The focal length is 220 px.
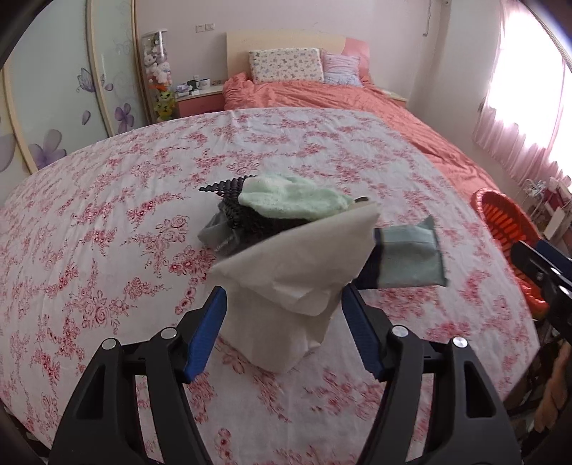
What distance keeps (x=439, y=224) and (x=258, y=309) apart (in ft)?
0.751

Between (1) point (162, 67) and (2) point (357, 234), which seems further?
(1) point (162, 67)

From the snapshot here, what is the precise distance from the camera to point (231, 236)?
167mm

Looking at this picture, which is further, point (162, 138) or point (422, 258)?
point (162, 138)

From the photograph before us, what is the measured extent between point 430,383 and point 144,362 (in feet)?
0.589

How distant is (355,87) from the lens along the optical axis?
171.0 centimetres

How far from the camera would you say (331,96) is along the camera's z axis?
1460 mm

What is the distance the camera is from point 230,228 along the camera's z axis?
164 millimetres

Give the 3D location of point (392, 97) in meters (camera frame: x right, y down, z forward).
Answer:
(1.182, -1.497, 1.871)

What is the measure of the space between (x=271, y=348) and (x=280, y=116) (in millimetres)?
394

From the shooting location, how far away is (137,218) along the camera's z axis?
0.198 m

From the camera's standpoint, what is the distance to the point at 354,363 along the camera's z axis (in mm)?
124

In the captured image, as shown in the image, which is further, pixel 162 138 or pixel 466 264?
pixel 162 138

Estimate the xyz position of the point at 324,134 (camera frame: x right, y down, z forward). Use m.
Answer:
(0.066, -0.163, 0.335)

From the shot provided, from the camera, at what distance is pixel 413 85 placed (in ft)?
6.889

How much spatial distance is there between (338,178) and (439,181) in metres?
0.183

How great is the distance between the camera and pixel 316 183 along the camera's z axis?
24.4cm

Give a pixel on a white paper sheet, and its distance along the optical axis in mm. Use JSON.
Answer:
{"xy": [293, 261], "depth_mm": 108}
